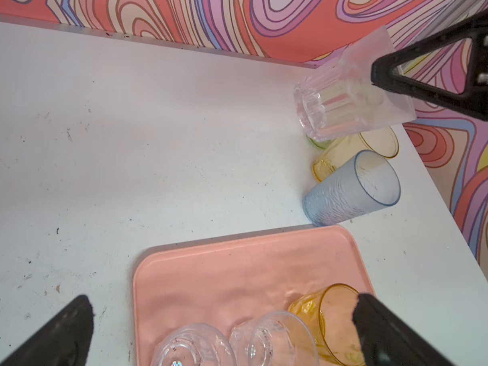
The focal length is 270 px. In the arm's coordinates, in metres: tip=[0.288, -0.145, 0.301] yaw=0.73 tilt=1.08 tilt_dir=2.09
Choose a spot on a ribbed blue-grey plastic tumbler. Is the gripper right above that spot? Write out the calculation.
Ribbed blue-grey plastic tumbler: pixel (361, 188)
Going straight down, the gripper lands at: (134, 334)
Offset right in the image ≈ 0.260 m
Offset up in the image ≈ 0.159 m
Image right, in the arm's axes = (cos(yaw), sin(yaw)) = (cos(0.73), sin(0.73)) = (0.745, 0.667)
Image up, in the arm's axes = (-sin(yaw), cos(yaw)) = (-0.667, 0.745)
Move = offset right × image right + offset up × image up = 0.260 × (0.745, 0.667) + 0.159 × (-0.667, 0.745) = (0.088, 0.292) m
Goal = tip + move = (0.288, -0.145) + (0.088, 0.292) = (0.376, 0.147) m
Distance to move = √(0.088² + 0.292²) = 0.305 m
Lined up (within 0.02 m)? 0.305 ≥ 0.02, so no
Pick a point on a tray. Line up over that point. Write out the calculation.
Tray: pixel (217, 284)
Going straight down, the gripper lands at: (134, 334)
Offset right in the image ≈ 0.102 m
Offset up in the image ≈ 0.057 m
Image right, in the arm's axes = (cos(yaw), sin(yaw)) = (cos(0.73), sin(0.73)) = (0.745, 0.667)
Image up, in the arm's axes = (-sin(yaw), cos(yaw)) = (-0.667, 0.745)
Move = offset right × image right + offset up × image up = 0.102 × (0.745, 0.667) + 0.057 × (-0.667, 0.745) = (0.038, 0.110) m
Goal = tip + move = (0.288, -0.145) + (0.038, 0.110) = (0.326, -0.035) m
Distance to move = √(0.038² + 0.110²) = 0.116 m
Lined up to begin with (within 0.02 m)? 0.116 ≥ 0.02, so no
